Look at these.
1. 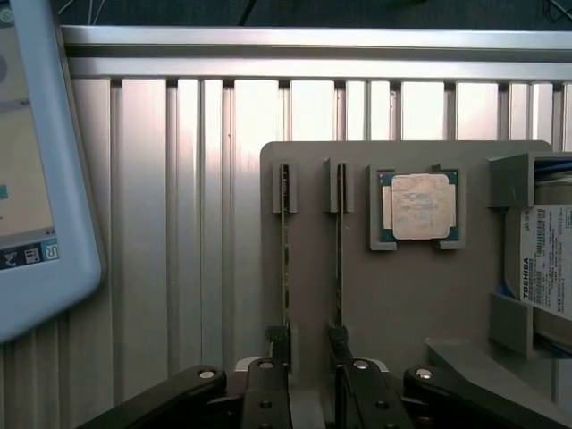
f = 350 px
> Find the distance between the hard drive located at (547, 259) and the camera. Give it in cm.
20.1
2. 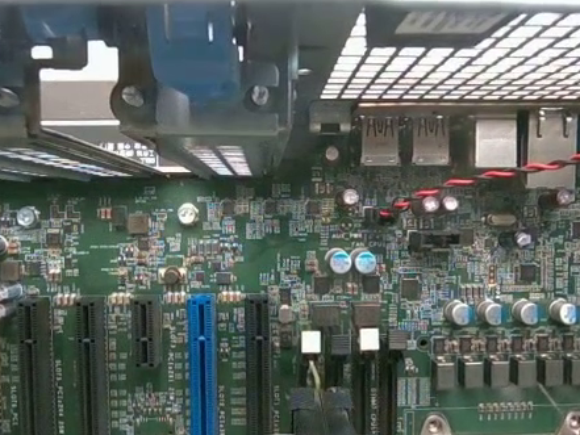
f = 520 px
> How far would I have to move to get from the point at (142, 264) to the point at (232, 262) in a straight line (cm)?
3.3
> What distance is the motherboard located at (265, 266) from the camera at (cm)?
19.4
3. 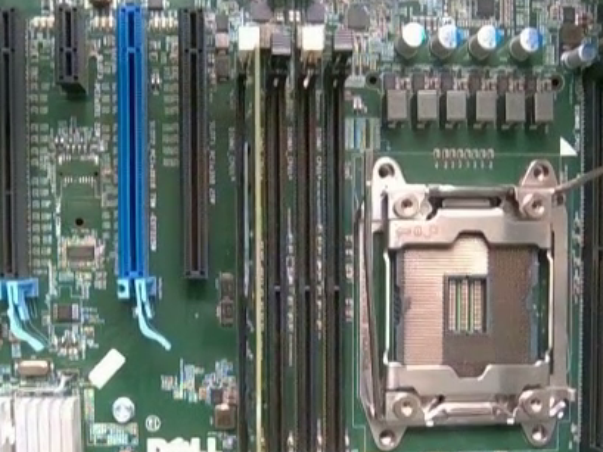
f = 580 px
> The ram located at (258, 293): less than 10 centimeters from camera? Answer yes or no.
No
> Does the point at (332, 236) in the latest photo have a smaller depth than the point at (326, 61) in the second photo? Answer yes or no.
No
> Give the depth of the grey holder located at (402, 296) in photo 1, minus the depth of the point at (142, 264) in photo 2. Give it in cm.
5.7
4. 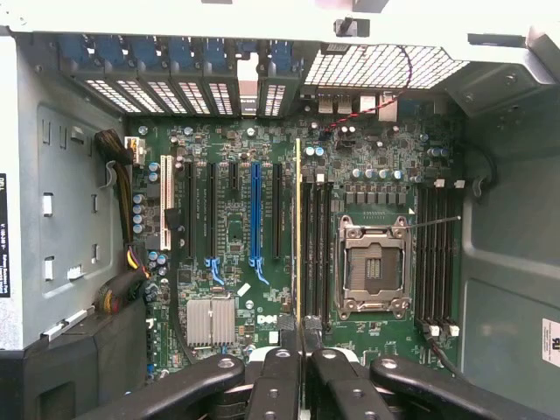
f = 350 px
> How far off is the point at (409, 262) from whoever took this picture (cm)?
34.2
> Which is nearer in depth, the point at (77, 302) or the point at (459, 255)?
point at (77, 302)
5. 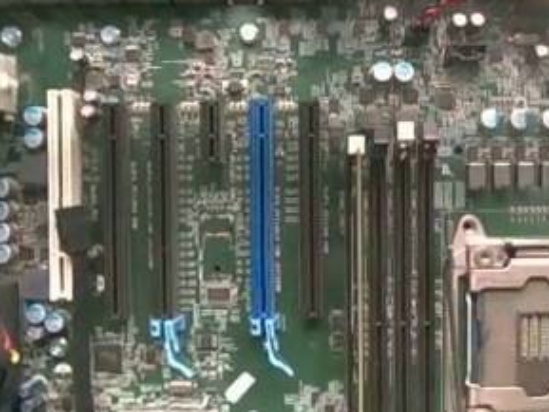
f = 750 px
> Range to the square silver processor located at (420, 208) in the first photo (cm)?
23.3
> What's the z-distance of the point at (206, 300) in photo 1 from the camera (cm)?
25.1
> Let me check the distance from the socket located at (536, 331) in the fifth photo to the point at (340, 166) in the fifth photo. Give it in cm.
10.9
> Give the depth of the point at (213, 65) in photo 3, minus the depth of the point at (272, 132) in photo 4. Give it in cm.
-12.4
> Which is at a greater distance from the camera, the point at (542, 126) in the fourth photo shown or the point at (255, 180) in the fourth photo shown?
point at (255, 180) in the fourth photo shown
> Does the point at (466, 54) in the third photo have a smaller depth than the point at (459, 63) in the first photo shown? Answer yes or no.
Yes
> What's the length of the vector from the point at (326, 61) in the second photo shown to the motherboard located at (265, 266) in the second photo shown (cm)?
9.6
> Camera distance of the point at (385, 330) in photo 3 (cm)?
20.5
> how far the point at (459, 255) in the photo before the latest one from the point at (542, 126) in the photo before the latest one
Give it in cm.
14.5
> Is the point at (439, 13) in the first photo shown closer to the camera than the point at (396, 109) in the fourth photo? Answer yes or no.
No
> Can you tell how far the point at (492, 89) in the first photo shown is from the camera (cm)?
25.3
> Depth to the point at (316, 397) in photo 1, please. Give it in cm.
24.2
